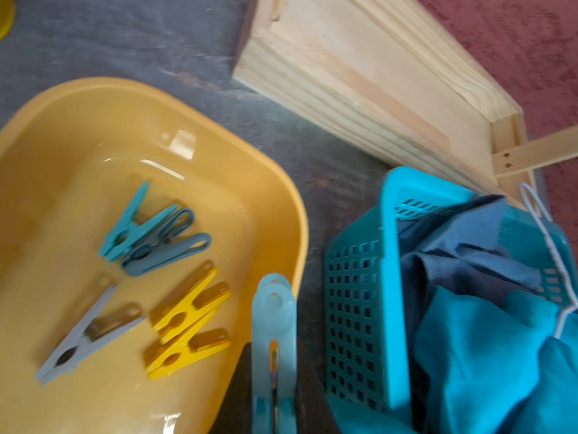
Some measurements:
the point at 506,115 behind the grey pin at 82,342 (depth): 401 mm
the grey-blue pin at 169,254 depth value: 161 mm
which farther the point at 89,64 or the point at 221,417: the point at 89,64
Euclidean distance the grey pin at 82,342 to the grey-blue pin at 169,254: 65 mm
